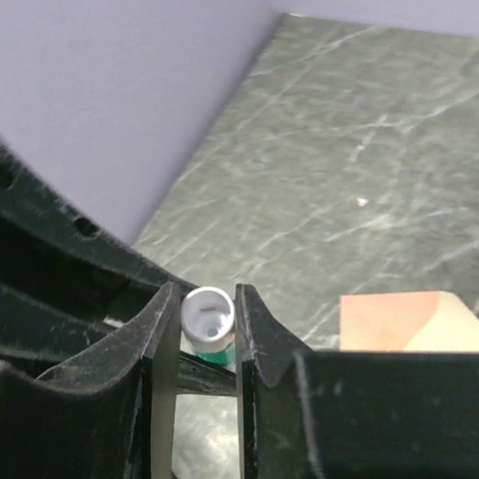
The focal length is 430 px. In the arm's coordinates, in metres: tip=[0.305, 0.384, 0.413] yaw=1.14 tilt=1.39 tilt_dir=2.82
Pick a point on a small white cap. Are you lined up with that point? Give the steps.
Small white cap: at (207, 314)
Spot straight below the gripper: (426, 407)
Error right in the image ≈ -0.003 m
Error up in the image ≈ -0.007 m, after correcting for the viewing angle (in raw pixels, the point is above the landing spot)
Image right, in the arm's axes = (cos(yaw), sin(yaw)) = (cos(1.14), sin(1.14)) = (0.418, 0.909)
Image up, in the arm's axes = (-sin(yaw), cos(yaw)) = (-0.909, 0.418)
Move = error right × image right + error up × image up = -0.003 × (0.418, 0.909) + (-0.007) × (-0.909, 0.418) = (0.005, -0.006) m
Goal = tip + move = (0.305, 0.384) + (0.005, -0.006) = (0.310, 0.378) m
Length of the move = √(0.005² + (-0.006)²) = 0.008 m
Lined up (within 0.02 m)? 0.008 < 0.02, so yes
